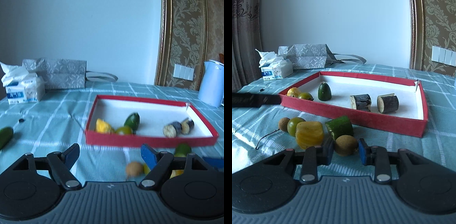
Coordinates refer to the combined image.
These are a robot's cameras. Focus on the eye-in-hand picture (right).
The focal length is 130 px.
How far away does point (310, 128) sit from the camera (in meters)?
0.173

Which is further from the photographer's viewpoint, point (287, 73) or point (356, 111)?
point (287, 73)

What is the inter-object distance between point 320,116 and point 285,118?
0.069 metres

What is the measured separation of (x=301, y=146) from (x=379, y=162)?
4.89 inches

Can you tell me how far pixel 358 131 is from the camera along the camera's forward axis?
208 millimetres

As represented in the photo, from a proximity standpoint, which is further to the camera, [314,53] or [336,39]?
[336,39]

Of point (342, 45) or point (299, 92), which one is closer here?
point (299, 92)

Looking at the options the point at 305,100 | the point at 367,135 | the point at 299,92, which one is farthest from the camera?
the point at 299,92

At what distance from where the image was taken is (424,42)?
0.520 meters

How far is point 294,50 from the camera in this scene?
0.559m

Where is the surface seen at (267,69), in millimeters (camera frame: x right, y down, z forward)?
(-351, -192, 487)

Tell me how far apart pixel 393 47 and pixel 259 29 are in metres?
1.187

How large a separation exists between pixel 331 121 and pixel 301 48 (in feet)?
1.710

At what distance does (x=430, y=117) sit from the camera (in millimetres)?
225

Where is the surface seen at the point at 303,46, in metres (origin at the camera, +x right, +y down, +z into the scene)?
(-0.199, -0.314, 0.542)

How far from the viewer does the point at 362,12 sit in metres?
0.602

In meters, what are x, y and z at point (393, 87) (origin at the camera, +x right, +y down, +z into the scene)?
(0.137, -0.068, 0.334)

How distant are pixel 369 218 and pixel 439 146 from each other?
0.190 meters

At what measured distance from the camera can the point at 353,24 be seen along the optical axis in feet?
2.170

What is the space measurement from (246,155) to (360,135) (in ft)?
0.641

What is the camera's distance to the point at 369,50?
2.360ft

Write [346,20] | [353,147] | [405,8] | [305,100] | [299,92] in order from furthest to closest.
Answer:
1. [346,20]
2. [405,8]
3. [299,92]
4. [305,100]
5. [353,147]

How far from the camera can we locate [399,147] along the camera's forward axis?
170 millimetres
